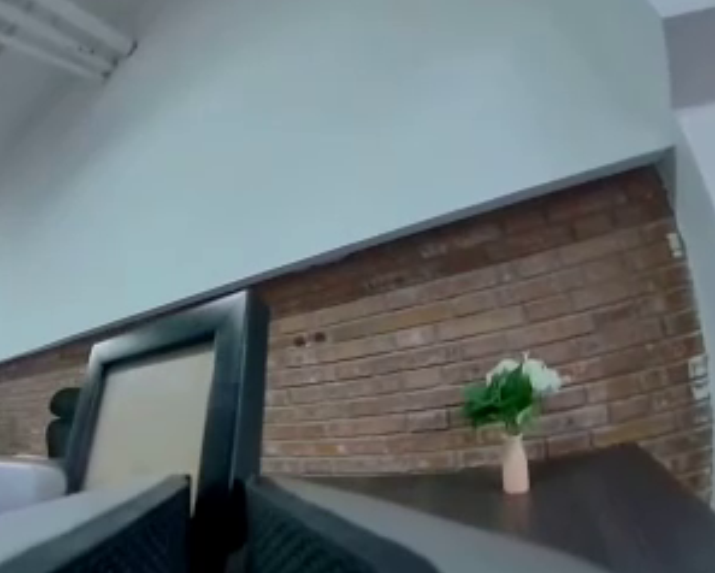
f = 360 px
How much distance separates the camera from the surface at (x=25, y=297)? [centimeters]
156.3

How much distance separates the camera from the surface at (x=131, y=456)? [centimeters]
11.6

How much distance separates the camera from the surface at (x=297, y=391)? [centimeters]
115.9

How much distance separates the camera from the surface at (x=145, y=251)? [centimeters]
125.2

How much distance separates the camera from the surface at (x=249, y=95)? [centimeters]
116.3

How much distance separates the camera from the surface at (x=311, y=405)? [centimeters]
113.9

